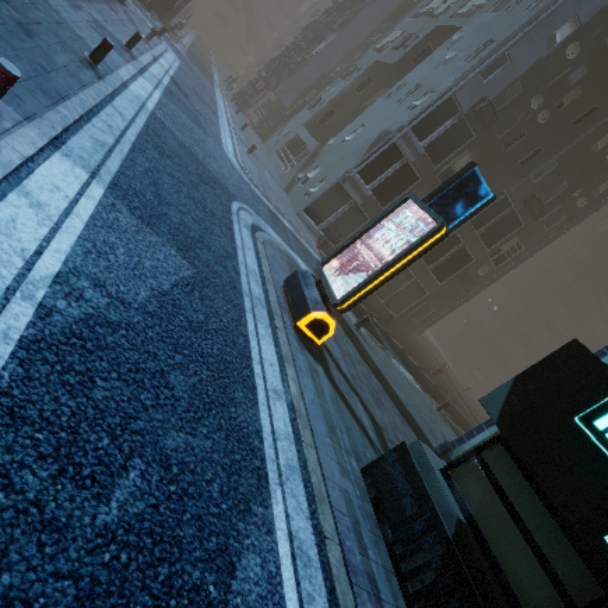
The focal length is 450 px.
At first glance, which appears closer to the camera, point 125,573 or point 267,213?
point 125,573

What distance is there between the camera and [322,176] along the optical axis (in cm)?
2141

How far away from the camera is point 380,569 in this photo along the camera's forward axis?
543 centimetres

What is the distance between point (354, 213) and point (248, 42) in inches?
2272

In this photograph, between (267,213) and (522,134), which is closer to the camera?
(267,213)

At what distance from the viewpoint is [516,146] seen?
22.7m

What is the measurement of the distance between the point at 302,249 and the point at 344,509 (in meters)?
11.3

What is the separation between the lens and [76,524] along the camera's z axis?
104 inches

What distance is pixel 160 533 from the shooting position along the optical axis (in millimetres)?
3126

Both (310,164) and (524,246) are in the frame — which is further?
(524,246)

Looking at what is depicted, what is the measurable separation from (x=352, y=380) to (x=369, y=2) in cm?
3246

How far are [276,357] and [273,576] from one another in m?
3.61

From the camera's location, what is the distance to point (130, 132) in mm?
8118

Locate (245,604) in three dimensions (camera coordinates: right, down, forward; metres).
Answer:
(-0.44, 2.19, 3.39)

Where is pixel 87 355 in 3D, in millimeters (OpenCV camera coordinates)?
(-1759, 409, 3568)

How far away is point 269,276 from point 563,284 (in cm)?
4771

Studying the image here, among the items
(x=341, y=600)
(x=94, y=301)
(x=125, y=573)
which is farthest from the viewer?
(x=341, y=600)

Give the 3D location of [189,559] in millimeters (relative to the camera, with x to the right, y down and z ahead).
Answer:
(-812, 1778, 3203)

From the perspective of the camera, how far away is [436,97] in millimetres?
19009

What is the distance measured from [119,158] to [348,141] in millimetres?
17068

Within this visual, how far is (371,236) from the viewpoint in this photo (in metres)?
9.68

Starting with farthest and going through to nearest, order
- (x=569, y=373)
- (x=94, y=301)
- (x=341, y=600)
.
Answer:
(x=569, y=373)
(x=341, y=600)
(x=94, y=301)

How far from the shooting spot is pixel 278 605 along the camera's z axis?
145 inches
